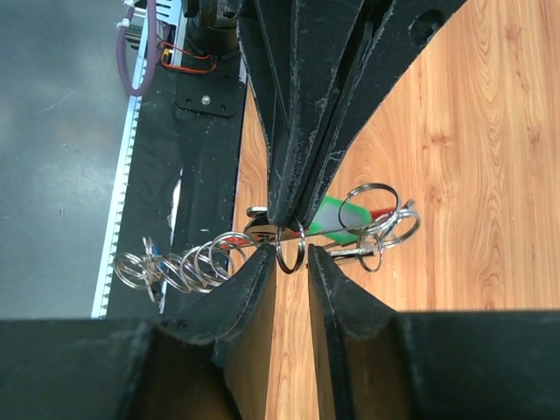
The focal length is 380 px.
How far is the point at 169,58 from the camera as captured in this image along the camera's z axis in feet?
1.48

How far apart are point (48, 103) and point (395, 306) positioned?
18.23 inches

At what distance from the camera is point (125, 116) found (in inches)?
16.84

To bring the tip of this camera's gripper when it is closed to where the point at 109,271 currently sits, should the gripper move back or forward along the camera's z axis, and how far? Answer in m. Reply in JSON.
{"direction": "forward", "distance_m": 0.245}

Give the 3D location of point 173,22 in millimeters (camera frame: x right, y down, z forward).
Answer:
(-130, -231, 463)

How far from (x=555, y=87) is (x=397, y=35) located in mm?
696

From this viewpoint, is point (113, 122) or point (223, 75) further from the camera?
point (223, 75)

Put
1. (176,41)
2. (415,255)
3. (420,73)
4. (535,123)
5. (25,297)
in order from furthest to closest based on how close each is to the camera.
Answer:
(535,123)
(420,73)
(415,255)
(176,41)
(25,297)

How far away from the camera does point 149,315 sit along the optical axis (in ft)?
1.29

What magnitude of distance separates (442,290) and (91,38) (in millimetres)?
529

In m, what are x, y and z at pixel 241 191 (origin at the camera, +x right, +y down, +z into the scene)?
(-0.044, -0.022, 0.446)

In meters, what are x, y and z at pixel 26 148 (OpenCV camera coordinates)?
(-0.263, -0.064, 0.398)

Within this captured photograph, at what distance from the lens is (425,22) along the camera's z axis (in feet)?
0.30

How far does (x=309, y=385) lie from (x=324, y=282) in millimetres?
370

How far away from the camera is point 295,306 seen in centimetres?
43.7

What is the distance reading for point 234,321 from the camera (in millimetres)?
76

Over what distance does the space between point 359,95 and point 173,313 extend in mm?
355

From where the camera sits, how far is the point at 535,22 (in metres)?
0.62

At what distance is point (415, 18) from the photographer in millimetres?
89

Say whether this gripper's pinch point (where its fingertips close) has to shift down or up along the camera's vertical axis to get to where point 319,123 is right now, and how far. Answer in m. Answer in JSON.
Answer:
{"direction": "up", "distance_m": 0.042}

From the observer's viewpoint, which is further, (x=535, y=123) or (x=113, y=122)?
(x=535, y=123)

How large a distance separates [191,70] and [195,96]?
0.102 ft

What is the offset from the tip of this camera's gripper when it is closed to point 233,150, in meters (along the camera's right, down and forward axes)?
(-0.055, -0.089, 0.301)

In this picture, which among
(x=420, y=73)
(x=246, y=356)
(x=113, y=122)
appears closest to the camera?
(x=246, y=356)

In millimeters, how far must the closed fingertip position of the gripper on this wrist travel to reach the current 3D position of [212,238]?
287

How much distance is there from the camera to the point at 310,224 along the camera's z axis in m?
0.14

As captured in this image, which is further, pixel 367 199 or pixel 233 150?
pixel 367 199
